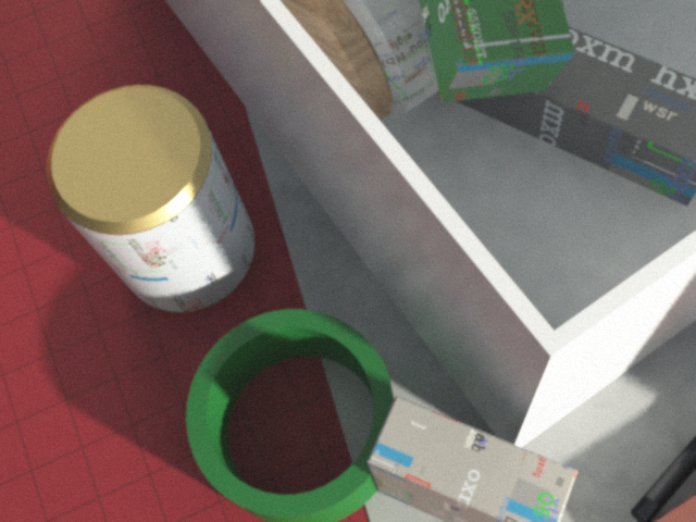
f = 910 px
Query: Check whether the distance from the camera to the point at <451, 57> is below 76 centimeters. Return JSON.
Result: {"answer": true}
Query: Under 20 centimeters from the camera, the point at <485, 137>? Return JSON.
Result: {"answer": false}
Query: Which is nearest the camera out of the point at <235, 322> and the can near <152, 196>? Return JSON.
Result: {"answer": "can near <152, 196>"}
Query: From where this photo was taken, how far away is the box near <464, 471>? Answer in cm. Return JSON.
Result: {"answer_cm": 35.1}
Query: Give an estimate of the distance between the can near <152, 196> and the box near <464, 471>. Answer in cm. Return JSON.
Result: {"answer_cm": 17.1}
